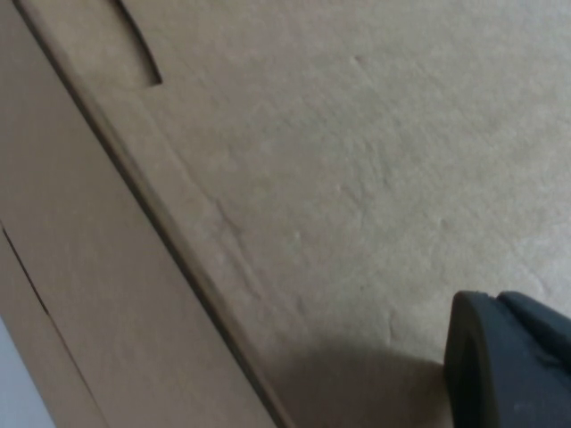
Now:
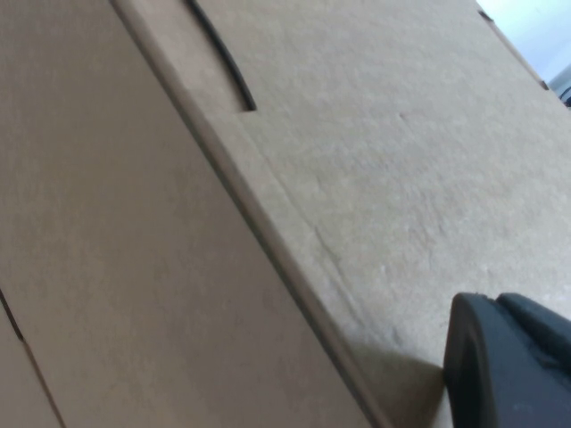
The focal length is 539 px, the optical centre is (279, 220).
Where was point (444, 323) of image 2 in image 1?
[367, 285]
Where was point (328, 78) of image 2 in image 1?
[264, 31]
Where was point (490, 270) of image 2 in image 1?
[445, 220]
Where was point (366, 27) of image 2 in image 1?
out of view
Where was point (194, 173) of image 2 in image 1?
[94, 159]
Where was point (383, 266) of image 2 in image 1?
[297, 232]
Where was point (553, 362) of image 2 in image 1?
on the gripper
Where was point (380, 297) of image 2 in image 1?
[287, 266]
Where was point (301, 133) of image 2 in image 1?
[216, 100]
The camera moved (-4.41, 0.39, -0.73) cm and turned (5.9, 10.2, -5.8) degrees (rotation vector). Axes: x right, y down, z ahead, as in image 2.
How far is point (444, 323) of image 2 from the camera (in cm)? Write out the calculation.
In image 1: (367, 285)
Lens distortion: small
Corrected for the turn = (367, 285) rotated by (-5.9, -10.2, 5.8) degrees = (261, 345)
Shift in x = 261 - 444 = -183 px
Pixels from centre = 261 - 279 = -18 px
Depth = (focal length · move right - pixels from centre · move ahead) / shift = (539 · (-4.41) - (-18) · (-0.73)) / (-183) = (-2376.99 - 13.14) / (-183) = -2390.13 / (-183) = 13.1 cm
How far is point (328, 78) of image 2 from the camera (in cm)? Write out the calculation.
In image 1: (264, 31)
Lens distortion: small
Corrected for the turn = (264, 31) rotated by (-5.9, -10.2, 5.8) degrees = (185, 83)
Shift in x = 185 - 328 = -143 px
Pixels from centre = 185 - 279 = -94 px
Depth = (focal length · move right - pixels from centre · move ahead) / shift = (539 · (-4.41) - (-94) · (-0.73)) / (-143) = (-2376.99 - 68.62) / (-143) = -2445.61 / (-143) = 17.1 cm
